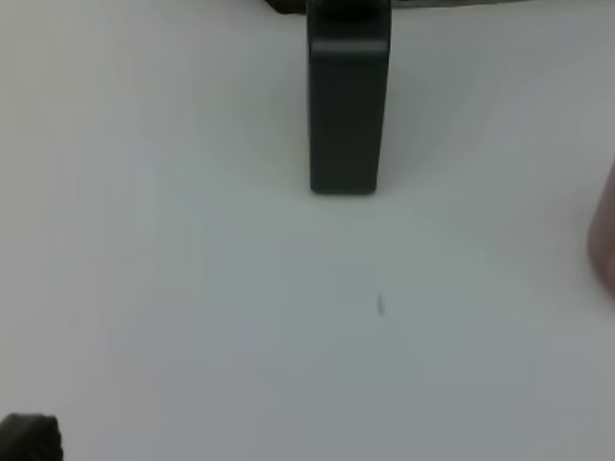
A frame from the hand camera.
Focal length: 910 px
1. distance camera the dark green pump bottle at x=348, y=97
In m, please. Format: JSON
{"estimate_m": 0.383}
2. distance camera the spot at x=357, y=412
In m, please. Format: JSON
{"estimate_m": 0.382}
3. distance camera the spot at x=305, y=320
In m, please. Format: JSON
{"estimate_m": 0.408}
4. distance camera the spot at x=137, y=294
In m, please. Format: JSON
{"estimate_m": 0.416}
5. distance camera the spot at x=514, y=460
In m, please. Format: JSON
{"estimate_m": 0.370}
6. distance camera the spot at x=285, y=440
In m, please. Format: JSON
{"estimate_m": 0.375}
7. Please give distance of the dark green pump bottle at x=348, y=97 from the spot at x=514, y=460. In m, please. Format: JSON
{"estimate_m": 0.164}
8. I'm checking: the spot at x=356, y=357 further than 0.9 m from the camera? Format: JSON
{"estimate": false}
